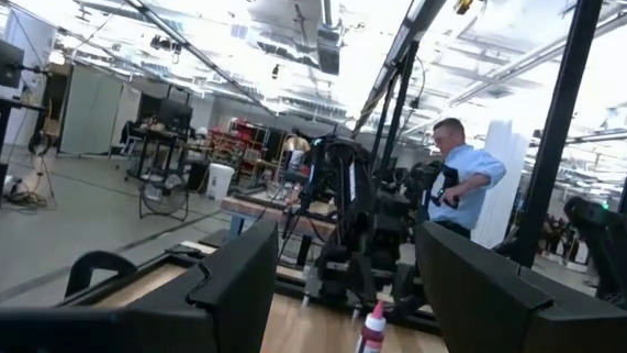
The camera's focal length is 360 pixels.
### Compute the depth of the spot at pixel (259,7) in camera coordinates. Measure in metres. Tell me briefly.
The spot at pixel (259,7) sits 4.29 m from the camera.

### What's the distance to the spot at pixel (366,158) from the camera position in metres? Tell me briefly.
The z-distance from the camera to the spot at pixel (366,158) is 0.82 m.

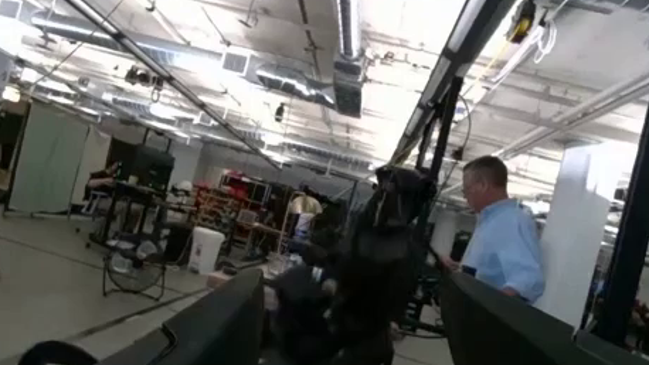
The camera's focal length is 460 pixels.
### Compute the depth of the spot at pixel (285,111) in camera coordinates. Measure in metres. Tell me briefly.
The spot at pixel (285,111) sits 5.65 m from the camera.

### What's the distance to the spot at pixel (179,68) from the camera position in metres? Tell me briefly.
The z-distance from the camera to the spot at pixel (179,68) is 5.25 m.

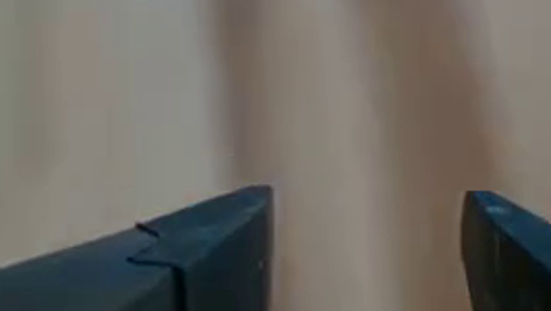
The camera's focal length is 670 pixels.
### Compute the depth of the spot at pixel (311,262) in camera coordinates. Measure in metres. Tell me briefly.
The spot at pixel (311,262) sits 0.19 m from the camera.

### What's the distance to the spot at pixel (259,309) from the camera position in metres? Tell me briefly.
The z-distance from the camera to the spot at pixel (259,309) is 0.09 m.

